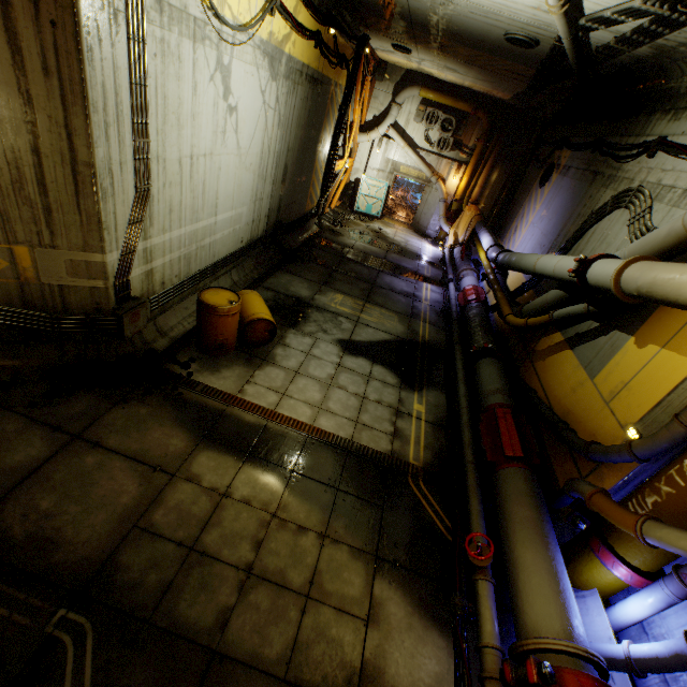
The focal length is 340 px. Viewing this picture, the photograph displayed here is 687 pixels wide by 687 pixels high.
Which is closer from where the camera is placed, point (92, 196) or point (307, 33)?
point (92, 196)

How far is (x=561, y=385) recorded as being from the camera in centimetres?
709

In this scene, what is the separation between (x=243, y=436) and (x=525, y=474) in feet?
15.2

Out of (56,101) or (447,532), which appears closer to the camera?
(56,101)

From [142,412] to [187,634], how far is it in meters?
3.14

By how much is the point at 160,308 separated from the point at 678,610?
353 inches

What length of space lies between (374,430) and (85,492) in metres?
4.42

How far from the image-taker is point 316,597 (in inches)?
161

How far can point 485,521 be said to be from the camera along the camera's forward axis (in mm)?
5582

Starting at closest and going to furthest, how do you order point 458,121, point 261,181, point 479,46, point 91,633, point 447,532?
point 91,633, point 447,532, point 261,181, point 479,46, point 458,121

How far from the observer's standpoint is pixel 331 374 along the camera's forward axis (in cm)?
754

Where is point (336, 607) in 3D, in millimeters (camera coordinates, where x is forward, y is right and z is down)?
(4059, -82, 3114)

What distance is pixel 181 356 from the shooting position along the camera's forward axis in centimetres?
670

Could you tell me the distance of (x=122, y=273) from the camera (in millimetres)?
5441

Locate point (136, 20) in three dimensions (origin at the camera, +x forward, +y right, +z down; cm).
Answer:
(420, -252, -394)

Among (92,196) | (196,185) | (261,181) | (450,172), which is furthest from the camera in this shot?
(450,172)

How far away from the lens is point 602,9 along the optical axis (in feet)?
18.5

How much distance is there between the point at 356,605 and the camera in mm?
4121

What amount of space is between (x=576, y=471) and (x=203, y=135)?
8.79 metres

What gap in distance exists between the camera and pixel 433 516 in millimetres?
5379

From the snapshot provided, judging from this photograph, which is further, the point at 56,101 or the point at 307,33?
the point at 307,33

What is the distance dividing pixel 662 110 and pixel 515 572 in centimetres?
940

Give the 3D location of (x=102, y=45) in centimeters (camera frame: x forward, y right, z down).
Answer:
(392, -275, -340)
